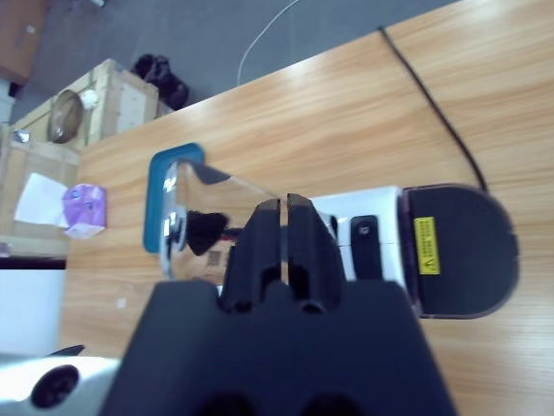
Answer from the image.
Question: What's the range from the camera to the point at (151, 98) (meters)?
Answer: 1.46 metres

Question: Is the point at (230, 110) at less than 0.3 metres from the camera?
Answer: No

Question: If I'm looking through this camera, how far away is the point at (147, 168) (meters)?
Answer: 0.70 metres

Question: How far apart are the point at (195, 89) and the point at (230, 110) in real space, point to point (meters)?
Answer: 1.43 metres

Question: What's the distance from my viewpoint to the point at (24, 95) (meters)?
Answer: 3.50 metres

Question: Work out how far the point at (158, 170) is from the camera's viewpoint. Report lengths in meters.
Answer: 0.68 metres

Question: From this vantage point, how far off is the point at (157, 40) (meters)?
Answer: 2.19 metres

